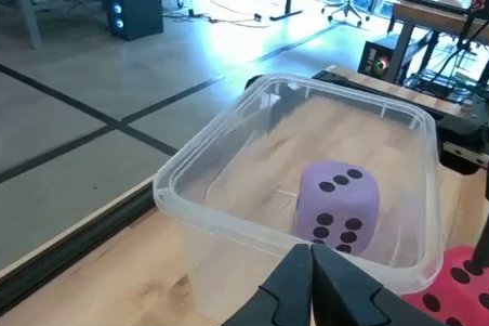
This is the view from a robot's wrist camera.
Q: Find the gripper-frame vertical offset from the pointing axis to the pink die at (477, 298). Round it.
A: 11 centimeters down
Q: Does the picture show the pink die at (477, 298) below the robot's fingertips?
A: yes
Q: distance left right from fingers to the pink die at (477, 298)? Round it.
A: 15 centimeters to the right
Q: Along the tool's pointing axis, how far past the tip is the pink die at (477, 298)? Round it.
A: ~14 centimeters
